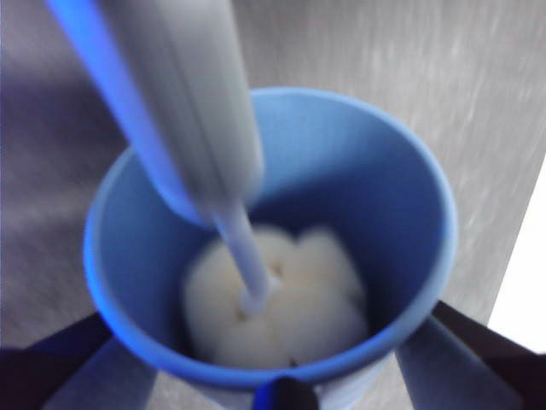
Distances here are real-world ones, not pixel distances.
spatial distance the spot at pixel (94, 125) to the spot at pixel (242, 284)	74 mm
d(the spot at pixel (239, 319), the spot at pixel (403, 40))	214 mm
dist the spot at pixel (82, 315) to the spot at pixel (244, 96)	118 mm
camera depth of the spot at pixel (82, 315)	147 mm
